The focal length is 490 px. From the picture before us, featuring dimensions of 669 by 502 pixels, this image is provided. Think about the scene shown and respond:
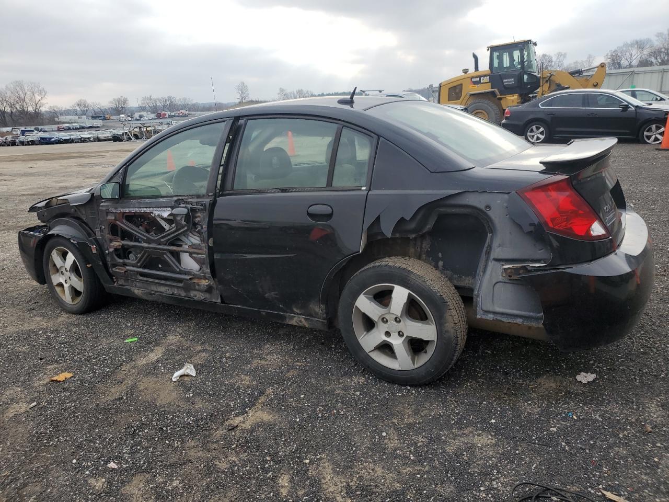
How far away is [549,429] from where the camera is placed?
241 centimetres

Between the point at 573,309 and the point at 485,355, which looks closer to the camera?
the point at 573,309

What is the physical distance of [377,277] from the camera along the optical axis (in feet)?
9.04

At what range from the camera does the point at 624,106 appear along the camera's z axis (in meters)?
13.1

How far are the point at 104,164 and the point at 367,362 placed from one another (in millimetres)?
19913

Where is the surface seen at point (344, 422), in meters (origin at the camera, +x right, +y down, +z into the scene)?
(0.05, 0.91, 2.59)

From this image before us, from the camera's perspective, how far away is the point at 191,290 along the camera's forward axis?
3.57 m

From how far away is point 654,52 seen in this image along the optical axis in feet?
241

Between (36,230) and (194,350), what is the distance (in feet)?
7.01

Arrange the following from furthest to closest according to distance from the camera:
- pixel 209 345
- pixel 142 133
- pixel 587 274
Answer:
pixel 142 133 > pixel 209 345 > pixel 587 274

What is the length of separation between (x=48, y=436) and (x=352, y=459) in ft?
5.43

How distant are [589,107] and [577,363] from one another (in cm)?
1253

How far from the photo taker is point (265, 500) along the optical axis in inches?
83.3

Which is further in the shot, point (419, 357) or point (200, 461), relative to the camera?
point (419, 357)

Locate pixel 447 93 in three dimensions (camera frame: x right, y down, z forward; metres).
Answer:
(4.65, -6.47, 20.14)

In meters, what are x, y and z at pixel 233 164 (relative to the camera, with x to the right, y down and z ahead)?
(-0.69, -0.58, 3.33)

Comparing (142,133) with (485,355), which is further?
(142,133)

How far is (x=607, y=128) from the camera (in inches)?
530

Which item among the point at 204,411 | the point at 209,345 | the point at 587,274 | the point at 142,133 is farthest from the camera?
the point at 142,133

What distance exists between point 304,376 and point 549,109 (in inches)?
529

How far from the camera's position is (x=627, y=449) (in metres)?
2.22

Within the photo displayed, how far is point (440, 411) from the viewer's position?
2.62m

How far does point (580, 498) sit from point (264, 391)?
5.59 feet
